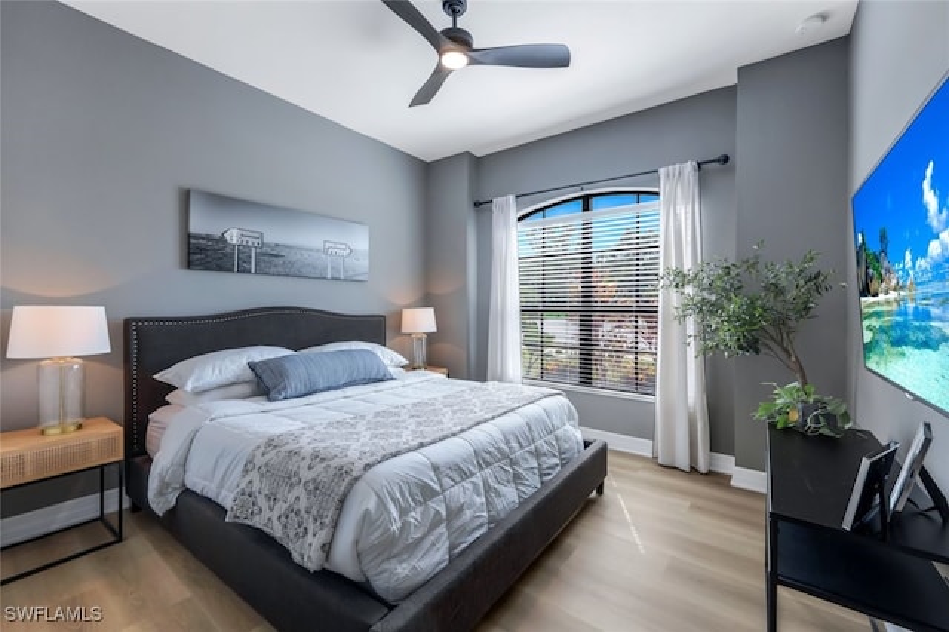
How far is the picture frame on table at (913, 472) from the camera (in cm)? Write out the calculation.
Opposite edges: (929, 422), (892, 513)
Actual size ≈ 25.7 cm
Apparent size = √((929 − 892)² + (513 − 422)²) = 98 px
Focal length ≈ 400 px
Distance from the camera = focal length × actual size / apparent size = 400 × 25.7 / 98 = 104.9 cm
